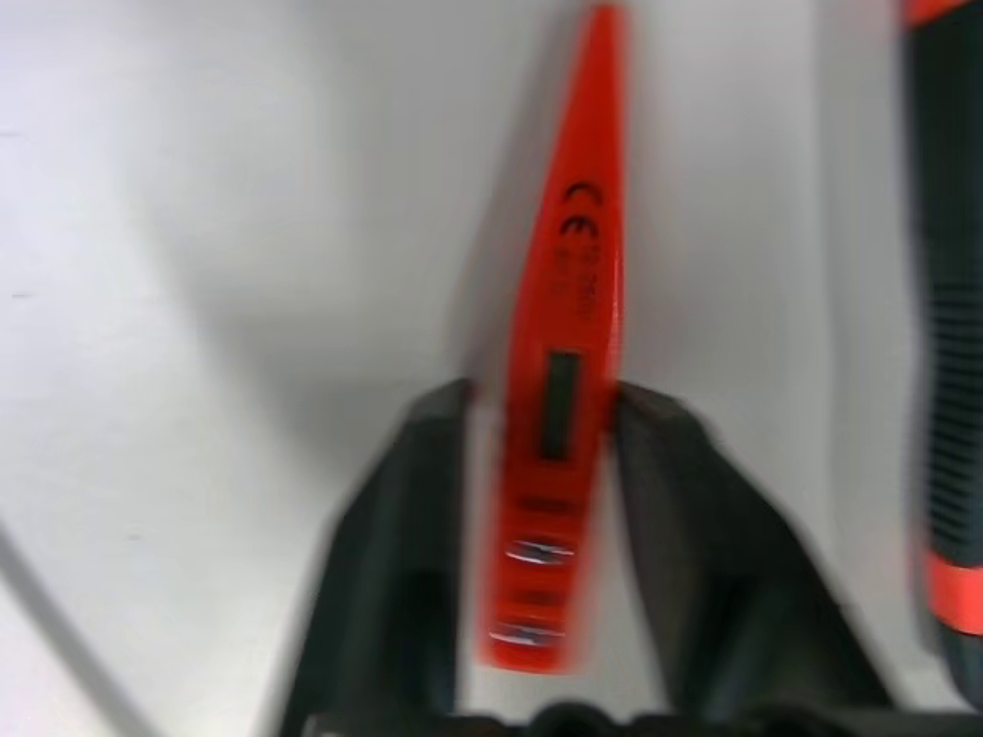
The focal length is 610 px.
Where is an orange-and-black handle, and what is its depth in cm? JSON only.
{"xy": [569, 307], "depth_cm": 8.9}
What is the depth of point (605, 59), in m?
0.083
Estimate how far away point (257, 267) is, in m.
0.094
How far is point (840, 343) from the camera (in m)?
0.101
